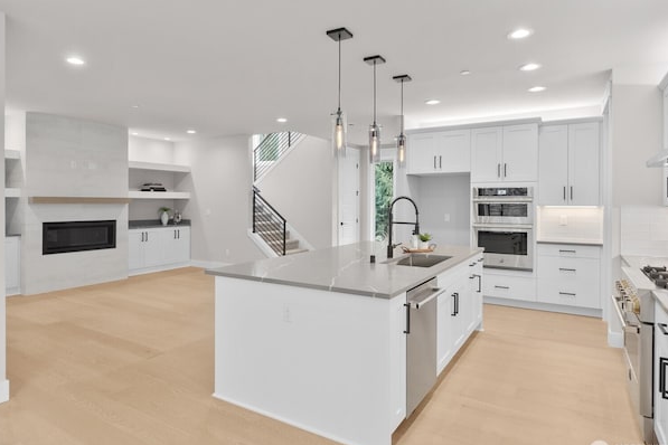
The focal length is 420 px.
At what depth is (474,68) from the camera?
415cm

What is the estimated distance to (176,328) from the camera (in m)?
4.59

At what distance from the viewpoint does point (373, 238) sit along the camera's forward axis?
9.39 m

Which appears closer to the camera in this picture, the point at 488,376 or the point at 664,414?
the point at 664,414

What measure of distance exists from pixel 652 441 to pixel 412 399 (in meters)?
1.37

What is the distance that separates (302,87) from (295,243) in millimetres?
4820

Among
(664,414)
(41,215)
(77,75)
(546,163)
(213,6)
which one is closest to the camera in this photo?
(664,414)

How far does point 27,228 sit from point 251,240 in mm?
3559

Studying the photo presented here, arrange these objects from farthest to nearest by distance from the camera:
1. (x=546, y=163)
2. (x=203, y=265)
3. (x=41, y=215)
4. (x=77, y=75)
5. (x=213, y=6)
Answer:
(x=203, y=265)
(x=41, y=215)
(x=546, y=163)
(x=77, y=75)
(x=213, y=6)

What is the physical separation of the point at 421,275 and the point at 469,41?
2.07m

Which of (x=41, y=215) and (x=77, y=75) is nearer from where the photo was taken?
(x=77, y=75)

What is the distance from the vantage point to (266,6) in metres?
2.89

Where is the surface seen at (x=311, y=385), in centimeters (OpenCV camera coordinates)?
(-13, 98, 250)

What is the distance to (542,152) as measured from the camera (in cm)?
541

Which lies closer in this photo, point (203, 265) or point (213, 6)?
point (213, 6)

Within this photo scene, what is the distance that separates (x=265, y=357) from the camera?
269 centimetres

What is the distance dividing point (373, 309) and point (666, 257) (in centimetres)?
319

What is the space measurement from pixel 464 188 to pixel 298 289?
14.8 ft

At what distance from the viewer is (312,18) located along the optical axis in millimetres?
3070

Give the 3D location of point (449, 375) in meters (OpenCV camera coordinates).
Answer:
(0.93, 1.23, 3.35)

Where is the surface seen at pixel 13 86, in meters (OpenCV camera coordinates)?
(-3.68, -1.56, 4.85)

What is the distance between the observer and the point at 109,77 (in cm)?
454

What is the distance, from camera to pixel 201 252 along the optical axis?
888 centimetres
